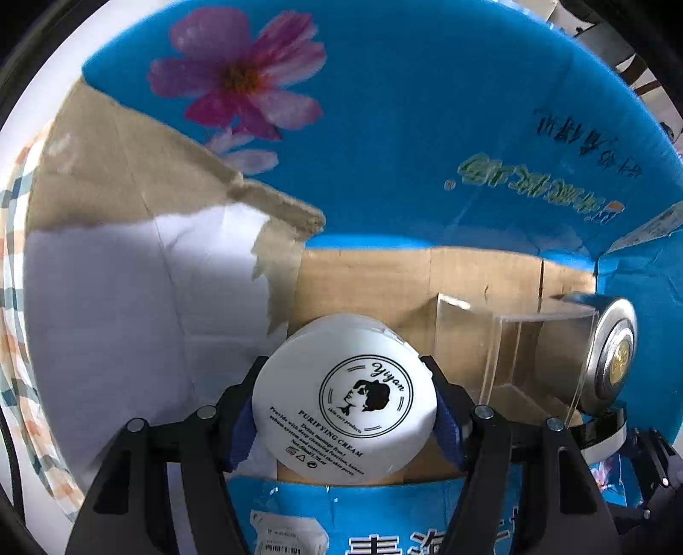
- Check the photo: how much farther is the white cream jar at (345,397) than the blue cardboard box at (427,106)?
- About 3.0 cm.
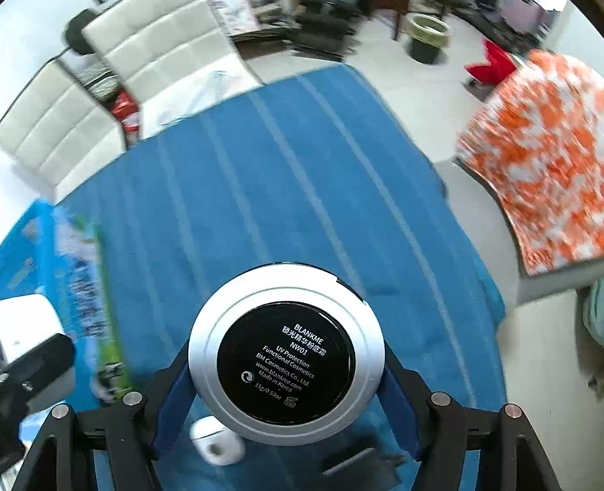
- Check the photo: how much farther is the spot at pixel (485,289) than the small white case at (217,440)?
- About 26.6 cm.
